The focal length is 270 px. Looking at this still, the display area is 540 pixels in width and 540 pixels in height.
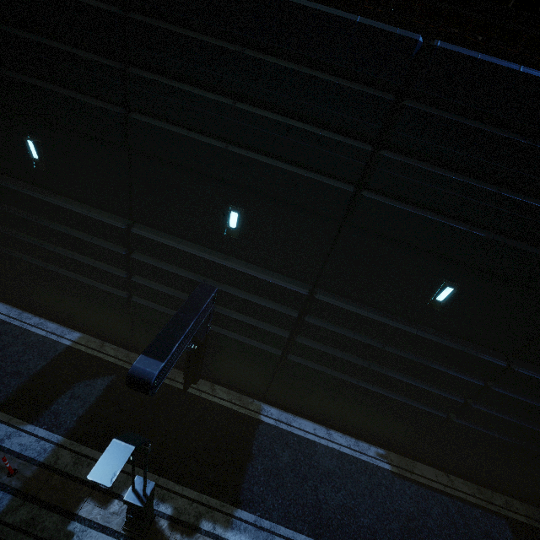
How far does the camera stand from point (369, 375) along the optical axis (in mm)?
9039

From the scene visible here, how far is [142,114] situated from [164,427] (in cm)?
977

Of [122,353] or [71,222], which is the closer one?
[71,222]

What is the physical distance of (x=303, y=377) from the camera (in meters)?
9.79

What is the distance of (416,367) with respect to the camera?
8438 millimetres

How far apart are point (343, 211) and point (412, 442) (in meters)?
9.82

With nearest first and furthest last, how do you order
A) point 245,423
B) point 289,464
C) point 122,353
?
point 289,464
point 245,423
point 122,353

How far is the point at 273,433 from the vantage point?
10.2 metres

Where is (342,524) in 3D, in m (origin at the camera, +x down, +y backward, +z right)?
(8.02, -8.52, 2.28)

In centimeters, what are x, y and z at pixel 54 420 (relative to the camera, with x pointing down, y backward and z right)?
(488, -874, -698)

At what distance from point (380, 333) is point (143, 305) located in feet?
26.7

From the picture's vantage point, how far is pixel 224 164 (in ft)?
21.9

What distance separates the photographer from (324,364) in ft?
30.3

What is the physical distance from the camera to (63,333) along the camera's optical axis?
37.1 ft

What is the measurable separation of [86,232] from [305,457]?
35.6 ft

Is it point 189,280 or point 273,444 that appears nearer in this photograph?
point 189,280

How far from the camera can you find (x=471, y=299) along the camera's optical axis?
720 centimetres

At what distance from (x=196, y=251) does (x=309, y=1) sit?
621 centimetres

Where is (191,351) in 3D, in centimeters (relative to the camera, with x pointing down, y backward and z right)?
(271, -899, -263)

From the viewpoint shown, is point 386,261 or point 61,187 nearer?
point 386,261

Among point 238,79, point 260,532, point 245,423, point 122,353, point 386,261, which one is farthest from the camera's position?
point 122,353

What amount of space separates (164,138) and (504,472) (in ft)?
53.2

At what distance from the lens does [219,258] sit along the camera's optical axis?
26.9 ft
